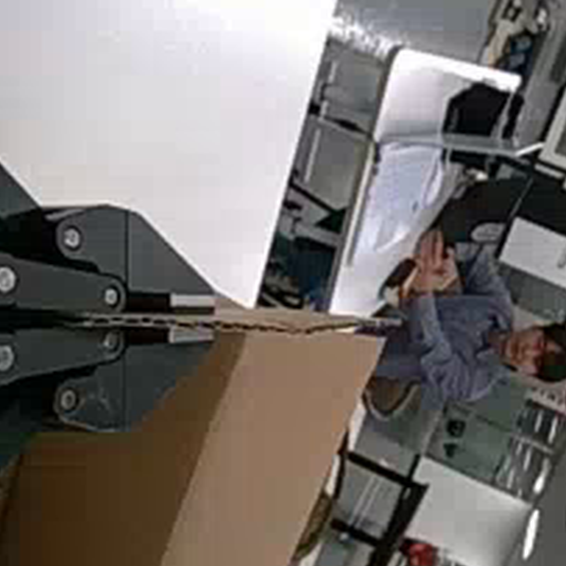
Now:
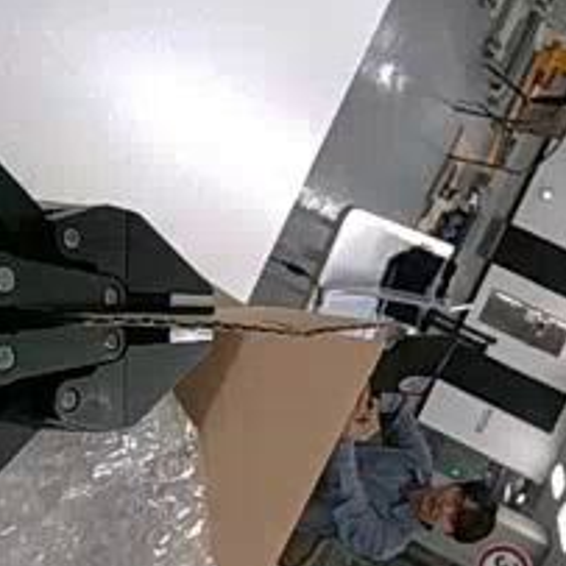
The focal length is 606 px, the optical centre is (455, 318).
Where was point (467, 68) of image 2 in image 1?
out of view
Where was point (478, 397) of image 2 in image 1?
[558, 232]
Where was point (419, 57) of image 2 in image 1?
out of view
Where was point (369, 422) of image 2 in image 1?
[446, 272]
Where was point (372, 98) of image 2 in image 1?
out of view
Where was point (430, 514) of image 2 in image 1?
[514, 358]
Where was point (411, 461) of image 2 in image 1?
[491, 307]
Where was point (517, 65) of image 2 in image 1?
out of view
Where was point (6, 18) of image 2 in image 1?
out of view
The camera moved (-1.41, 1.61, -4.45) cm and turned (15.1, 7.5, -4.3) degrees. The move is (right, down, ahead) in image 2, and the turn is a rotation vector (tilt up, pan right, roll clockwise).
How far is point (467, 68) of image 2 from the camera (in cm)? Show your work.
Same point in image 1: out of view, so can't triangulate
Depth by eye ≈ 389.3 cm
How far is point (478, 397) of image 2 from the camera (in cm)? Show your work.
Same point in image 1: (558, 232)
Lens distortion: small
With the camera's turn undone = (558, 232) rotated by (-15.1, -7.5, 4.3) degrees = (477, 398)
Disparity in x = 477 - 478 = -1 px, too small to triangulate
Depth by eye ≈ 1078.0 cm
